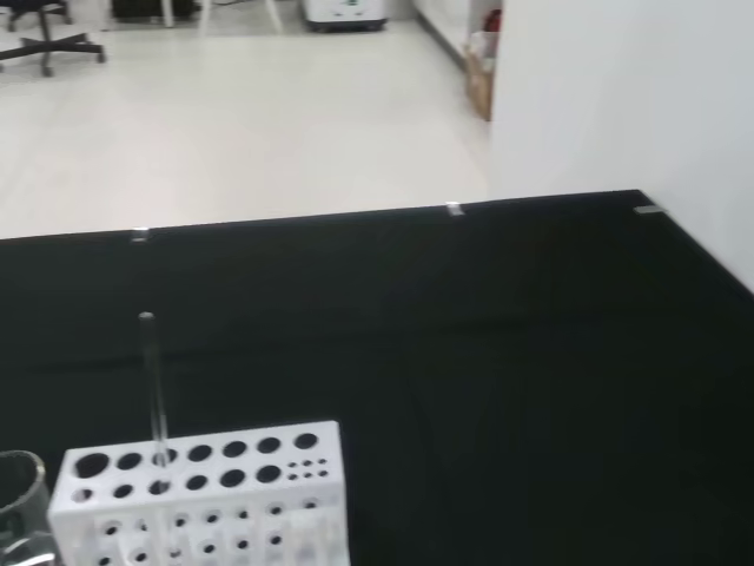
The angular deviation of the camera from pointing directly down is 58°.
